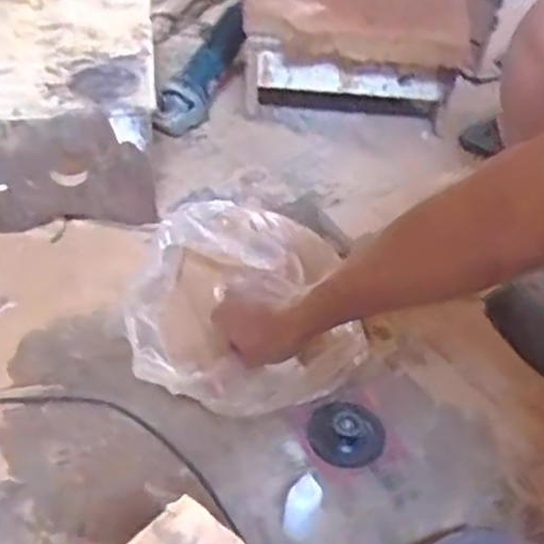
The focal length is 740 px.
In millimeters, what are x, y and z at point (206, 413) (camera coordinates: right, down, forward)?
(-72, 155, 796)

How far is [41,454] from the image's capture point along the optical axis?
750 millimetres

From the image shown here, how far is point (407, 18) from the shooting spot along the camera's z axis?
1.224 m

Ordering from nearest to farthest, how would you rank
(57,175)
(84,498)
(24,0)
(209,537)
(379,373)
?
(209,537)
(84,498)
(379,373)
(57,175)
(24,0)

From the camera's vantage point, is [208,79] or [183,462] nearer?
[183,462]

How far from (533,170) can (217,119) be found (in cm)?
84.6

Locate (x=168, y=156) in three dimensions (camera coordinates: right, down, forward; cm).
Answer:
(-16.1, -17.9, 115.5)

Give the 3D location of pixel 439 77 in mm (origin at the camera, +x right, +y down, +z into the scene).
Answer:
(252, -292, 1129)

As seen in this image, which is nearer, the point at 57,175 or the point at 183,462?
the point at 183,462

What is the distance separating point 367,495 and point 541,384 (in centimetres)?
25.1

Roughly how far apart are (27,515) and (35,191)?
0.457 meters

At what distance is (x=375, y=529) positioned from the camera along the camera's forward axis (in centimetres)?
72.5

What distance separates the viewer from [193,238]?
888 mm

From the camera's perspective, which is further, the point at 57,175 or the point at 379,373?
the point at 57,175

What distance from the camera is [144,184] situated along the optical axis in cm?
100.6

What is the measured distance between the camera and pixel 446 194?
0.505 m

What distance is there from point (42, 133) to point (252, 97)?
40.9cm

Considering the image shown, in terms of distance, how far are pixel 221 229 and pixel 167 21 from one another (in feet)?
2.197

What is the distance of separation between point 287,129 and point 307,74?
146 millimetres

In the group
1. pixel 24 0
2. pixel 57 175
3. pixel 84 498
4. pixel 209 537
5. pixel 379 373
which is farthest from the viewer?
pixel 24 0

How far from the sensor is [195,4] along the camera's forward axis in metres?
1.536

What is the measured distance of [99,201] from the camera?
1011 mm

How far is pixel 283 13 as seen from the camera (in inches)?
45.33
